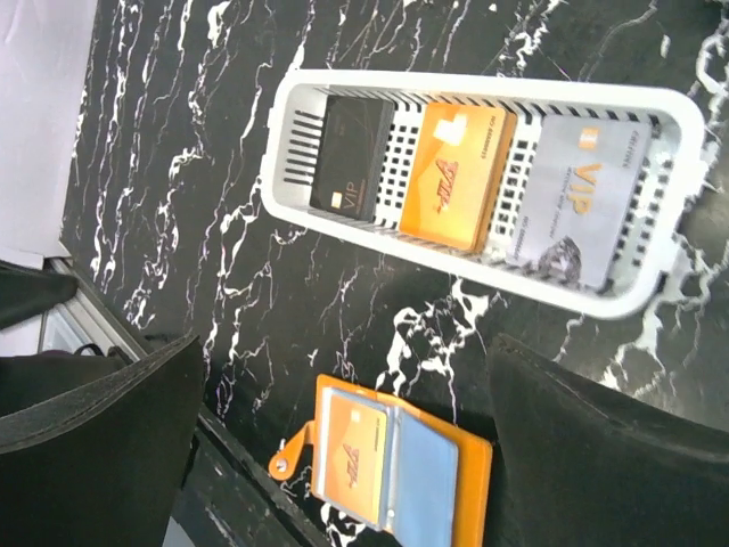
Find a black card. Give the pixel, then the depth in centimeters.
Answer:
(350, 171), 36.4 centimeters

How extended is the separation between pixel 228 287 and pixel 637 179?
13.98 inches

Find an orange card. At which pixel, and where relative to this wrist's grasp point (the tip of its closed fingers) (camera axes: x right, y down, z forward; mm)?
(354, 457), offset (-1, 118, 222)

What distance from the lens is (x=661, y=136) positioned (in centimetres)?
24.4

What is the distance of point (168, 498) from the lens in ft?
0.38

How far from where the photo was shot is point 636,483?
0.07 metres

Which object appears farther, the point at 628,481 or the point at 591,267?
the point at 591,267

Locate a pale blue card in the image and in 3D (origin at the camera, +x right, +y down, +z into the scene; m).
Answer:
(425, 484), at (0.040, 0.139, 0.324)

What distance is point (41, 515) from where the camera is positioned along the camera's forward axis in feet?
0.22

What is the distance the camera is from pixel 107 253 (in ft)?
2.04

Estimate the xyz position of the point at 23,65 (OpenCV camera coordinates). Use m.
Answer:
(-0.420, -0.256, 0.592)

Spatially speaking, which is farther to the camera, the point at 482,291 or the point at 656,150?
the point at 482,291

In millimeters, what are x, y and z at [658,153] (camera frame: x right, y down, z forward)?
(145, -59, 246)

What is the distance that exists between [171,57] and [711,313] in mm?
528

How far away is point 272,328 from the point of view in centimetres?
44.0

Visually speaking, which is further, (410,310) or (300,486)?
(300,486)

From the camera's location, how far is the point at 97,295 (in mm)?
644

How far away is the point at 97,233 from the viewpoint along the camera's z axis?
25.05 inches

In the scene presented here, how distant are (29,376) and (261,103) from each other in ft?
0.93

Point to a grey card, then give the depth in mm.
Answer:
(578,210), 268 mm

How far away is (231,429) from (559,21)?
43.2cm
